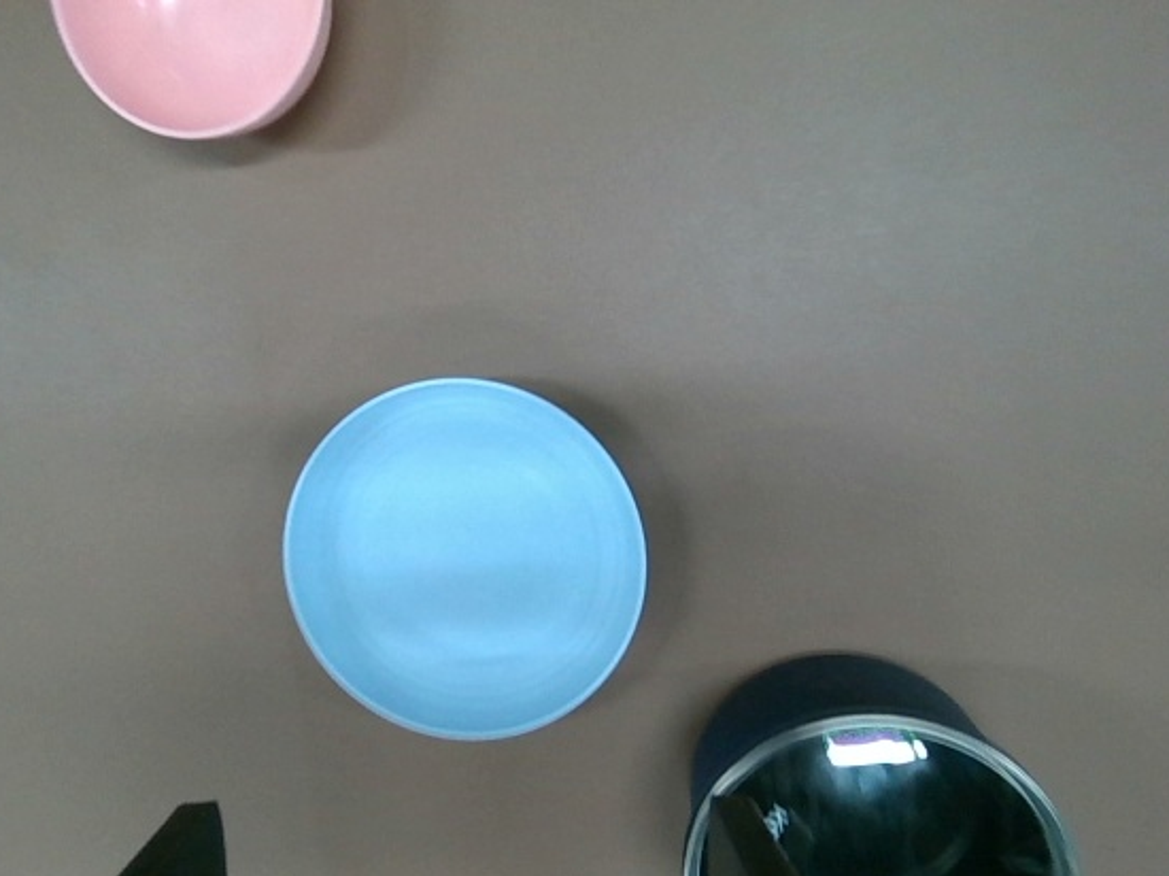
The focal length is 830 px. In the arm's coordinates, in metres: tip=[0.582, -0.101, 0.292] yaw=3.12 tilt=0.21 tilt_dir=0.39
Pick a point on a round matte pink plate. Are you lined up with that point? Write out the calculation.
Round matte pink plate: pixel (188, 69)
Where the gripper would land: (602, 516)
Gap right in the picture ≈ -0.221 m
Gap up in the picture ≈ 0.238 m
Picture right, in the arm's axes = (cos(yaw), sin(yaw)) = (cos(3.12), sin(3.12)) = (-1.000, 0.022)
Picture up, in the arm's axes = (-sin(yaw), cos(yaw)) = (-0.022, -1.000)
Move = gap right × picture right + gap up × picture up = -0.221 × (-1.000, 0.022) + 0.238 × (-0.022, -1.000) = (0.216, -0.243) m
Goal = tip + move = (0.582, -0.101) + (0.216, -0.243) = (0.798, -0.344) m
Length of the move = √(0.216² + (-0.243)²) = 0.325 m
Lined up (within 0.02 m)? 0.325 ≥ 0.02, so no
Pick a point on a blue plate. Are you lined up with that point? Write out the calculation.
Blue plate: pixel (466, 568)
Where the gripper would land: (602, 516)
Gap right in the picture ≈ -0.076 m
Gap up in the picture ≈ -0.033 m
Picture right, in the arm's axes = (cos(yaw), sin(yaw)) = (cos(3.12), sin(3.12)) = (-1.000, 0.022)
Picture up, in the arm's axes = (-sin(yaw), cos(yaw)) = (-0.022, -1.000)
Move = gap right × picture right + gap up × picture up = -0.076 × (-1.000, 0.022) + (-0.033) × (-0.022, -1.000) = (0.077, 0.031) m
Goal = tip + move = (0.582, -0.101) + (0.077, 0.031) = (0.659, -0.070) m
Length of the move = √(0.077² + 0.031²) = 0.083 m
Lined up (within 0.02 m)? 0.083 ≥ 0.02, so no
